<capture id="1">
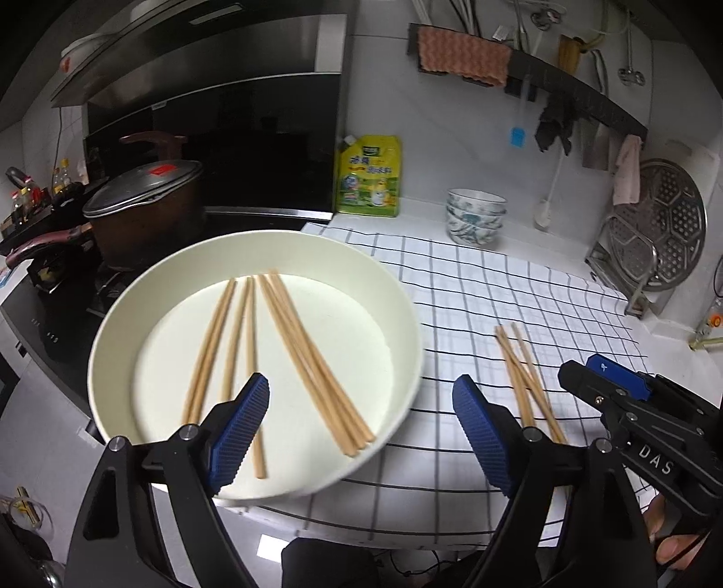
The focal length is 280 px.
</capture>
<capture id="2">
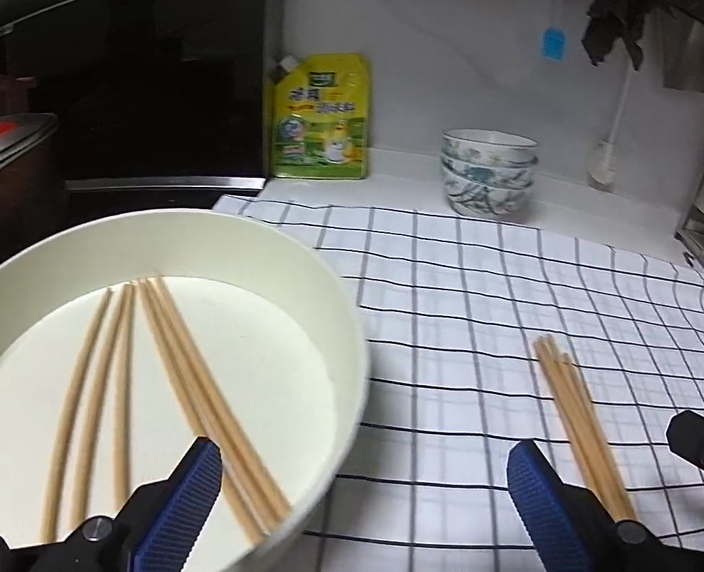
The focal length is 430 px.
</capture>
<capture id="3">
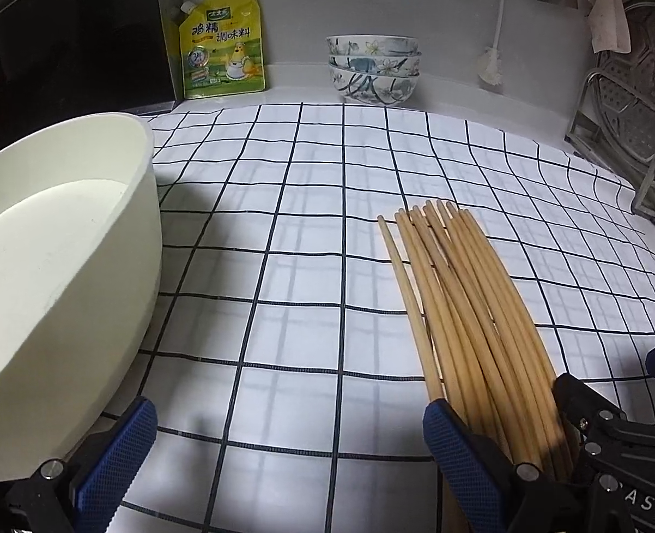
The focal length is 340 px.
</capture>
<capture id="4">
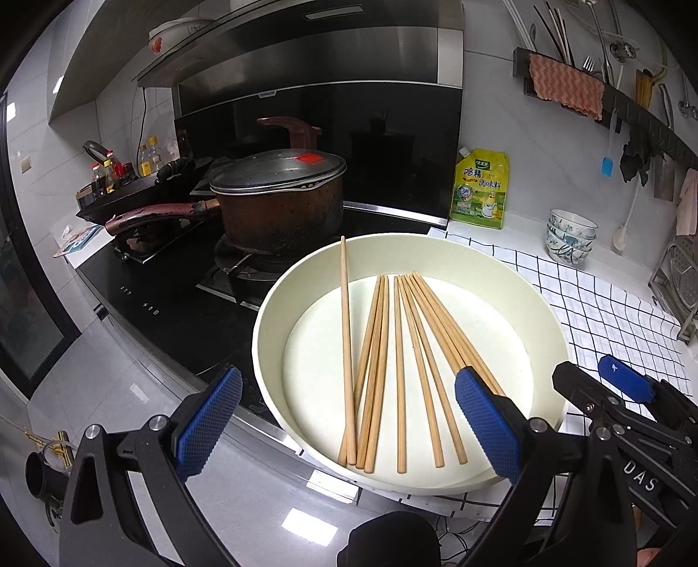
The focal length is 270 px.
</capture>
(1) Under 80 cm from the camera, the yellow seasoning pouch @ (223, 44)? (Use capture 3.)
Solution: yes
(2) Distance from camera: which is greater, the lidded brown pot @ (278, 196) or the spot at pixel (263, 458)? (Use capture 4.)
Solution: The spot at pixel (263, 458) sits farther back.
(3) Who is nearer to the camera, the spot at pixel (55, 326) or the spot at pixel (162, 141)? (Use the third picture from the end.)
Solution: The spot at pixel (55, 326) is closer.
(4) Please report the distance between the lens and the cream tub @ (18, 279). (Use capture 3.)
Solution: It's 14.6 cm away.
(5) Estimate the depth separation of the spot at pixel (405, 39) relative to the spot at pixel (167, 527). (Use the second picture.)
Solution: Estimated 41.9 cm.
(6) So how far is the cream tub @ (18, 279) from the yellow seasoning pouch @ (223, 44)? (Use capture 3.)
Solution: Somewhere around 42.8 cm.
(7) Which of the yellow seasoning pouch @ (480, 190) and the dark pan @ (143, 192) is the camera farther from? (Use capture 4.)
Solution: The yellow seasoning pouch lies farther out.
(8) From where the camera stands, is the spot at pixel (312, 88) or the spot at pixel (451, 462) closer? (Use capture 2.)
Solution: The spot at pixel (451, 462) is nearer.
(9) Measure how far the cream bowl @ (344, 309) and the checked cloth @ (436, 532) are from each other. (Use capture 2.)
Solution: It comes to 13.3 cm.
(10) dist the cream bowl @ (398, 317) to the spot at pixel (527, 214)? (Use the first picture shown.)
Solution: Around 50.7 cm, point to point.
